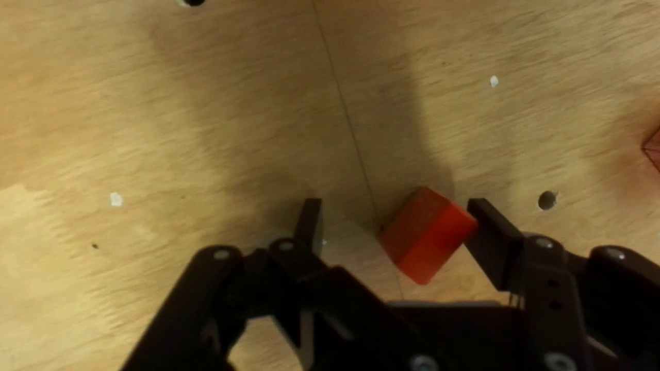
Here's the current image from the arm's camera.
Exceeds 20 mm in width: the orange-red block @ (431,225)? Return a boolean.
true
